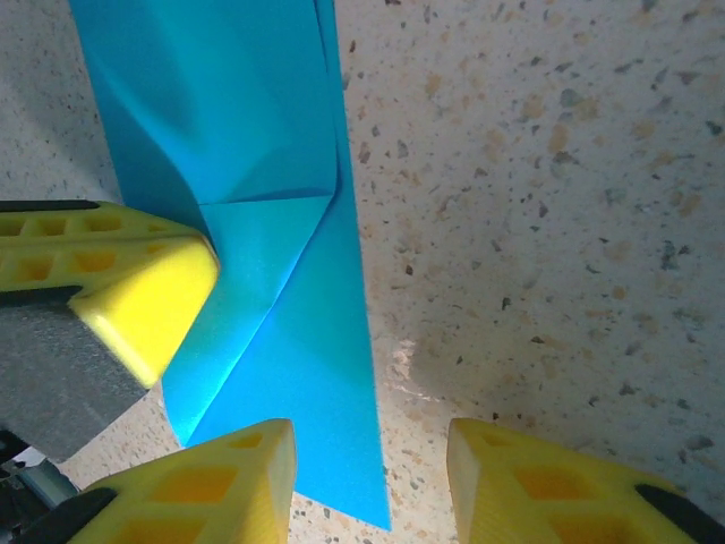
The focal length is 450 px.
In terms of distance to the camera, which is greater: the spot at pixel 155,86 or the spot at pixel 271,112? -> the spot at pixel 155,86
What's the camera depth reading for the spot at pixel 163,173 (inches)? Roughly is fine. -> 6 inches
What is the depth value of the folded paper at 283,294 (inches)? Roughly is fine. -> 5 inches
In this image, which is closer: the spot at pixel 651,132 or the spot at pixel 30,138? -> the spot at pixel 651,132
